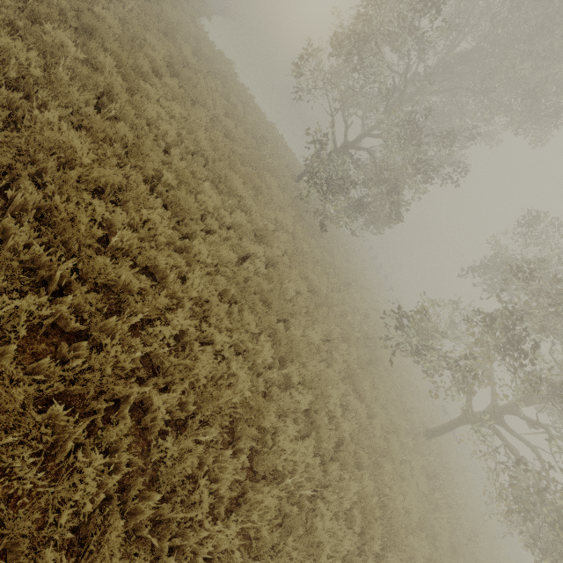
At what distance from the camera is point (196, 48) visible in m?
13.5

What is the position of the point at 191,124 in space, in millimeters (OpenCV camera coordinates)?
(-2770, -4824, 8648)

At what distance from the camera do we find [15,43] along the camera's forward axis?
13.1 ft

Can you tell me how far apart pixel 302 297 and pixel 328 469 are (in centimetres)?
481

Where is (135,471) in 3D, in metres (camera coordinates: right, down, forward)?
(-1.68, 2.20, 3.26)

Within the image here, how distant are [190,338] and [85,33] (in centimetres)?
749

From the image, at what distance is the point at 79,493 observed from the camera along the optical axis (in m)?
2.38

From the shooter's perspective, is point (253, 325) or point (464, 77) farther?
point (464, 77)

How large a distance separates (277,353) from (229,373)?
1641 millimetres

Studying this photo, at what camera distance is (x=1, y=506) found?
86.0 inches

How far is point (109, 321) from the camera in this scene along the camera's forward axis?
11.6 ft

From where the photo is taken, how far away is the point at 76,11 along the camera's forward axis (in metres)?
6.52

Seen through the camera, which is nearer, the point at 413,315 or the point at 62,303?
the point at 62,303

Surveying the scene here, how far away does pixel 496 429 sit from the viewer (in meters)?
11.9

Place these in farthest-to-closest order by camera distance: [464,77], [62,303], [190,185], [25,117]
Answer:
[464,77] > [190,185] > [25,117] > [62,303]

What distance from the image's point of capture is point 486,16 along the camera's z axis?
504 inches

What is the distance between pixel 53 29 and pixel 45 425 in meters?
6.93

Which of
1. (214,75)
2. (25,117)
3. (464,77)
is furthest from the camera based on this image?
(464,77)

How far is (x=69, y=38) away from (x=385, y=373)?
1508cm

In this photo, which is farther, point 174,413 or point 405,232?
point 405,232

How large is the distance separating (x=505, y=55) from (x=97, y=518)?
20198mm

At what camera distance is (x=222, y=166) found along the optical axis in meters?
9.20

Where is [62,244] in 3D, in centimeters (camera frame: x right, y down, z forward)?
(-291, -50, 373)
